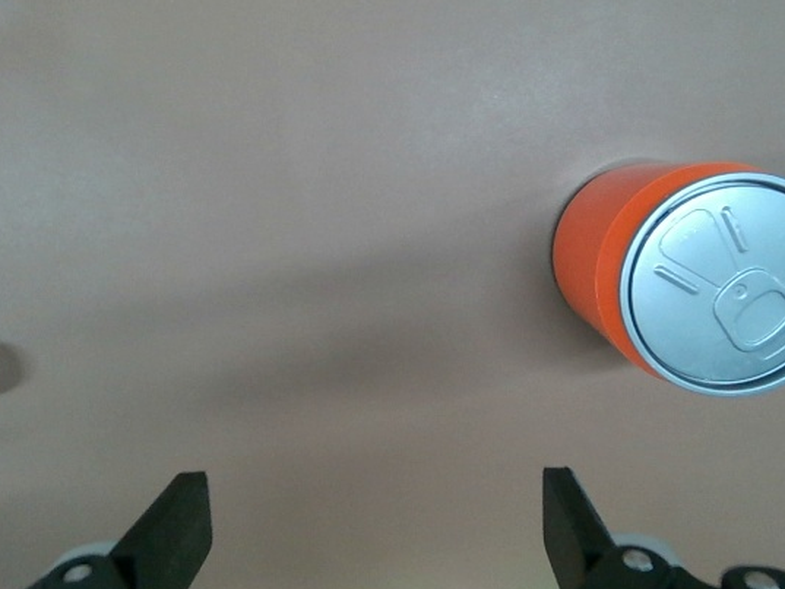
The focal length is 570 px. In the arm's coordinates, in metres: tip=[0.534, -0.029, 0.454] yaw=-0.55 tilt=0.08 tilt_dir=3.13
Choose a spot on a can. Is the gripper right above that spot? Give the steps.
Can: at (703, 281)
Where the gripper would land: (429, 259)
Error right in the image ~ 0.204 m
Error up in the image ~ 0.010 m, after correcting for the viewing angle (in raw pixels, the point is below the landing spot)
Image right, in the arm's axes = (cos(yaw), sin(yaw)) = (cos(-0.55), sin(-0.55)) = (0.853, -0.523)
Image up, in the arm's axes = (-sin(yaw), cos(yaw)) = (0.523, 0.853)
Move = error right * image right + error up * image up = 0.204 * (0.853, -0.523) + 0.010 * (0.523, 0.853) = (0.179, -0.098) m
Goal = tip + move = (0.534, -0.029) + (0.179, -0.098) = (0.713, -0.127) m
Length of the move = sqrt(0.179**2 + (-0.098)**2) = 0.204 m
Lined up (within 0.02 m)? 0.204 >= 0.02, so no
